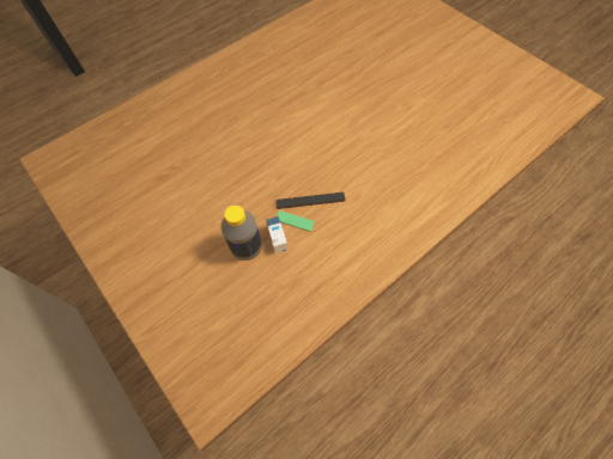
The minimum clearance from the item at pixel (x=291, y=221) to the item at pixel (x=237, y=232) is 4.3 centimeters.
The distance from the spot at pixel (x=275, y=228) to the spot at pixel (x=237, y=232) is 8.9 centimeters.
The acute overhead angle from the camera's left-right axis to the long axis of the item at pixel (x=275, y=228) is 73°.
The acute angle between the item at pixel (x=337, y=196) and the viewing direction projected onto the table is 86°.
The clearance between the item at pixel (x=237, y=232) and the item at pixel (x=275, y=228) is 1.7 centimeters.
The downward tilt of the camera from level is 62°.
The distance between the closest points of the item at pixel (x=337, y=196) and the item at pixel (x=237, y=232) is 6.4 centimeters.
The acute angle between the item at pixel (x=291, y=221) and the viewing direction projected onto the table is 67°.
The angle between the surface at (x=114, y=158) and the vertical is 90°.
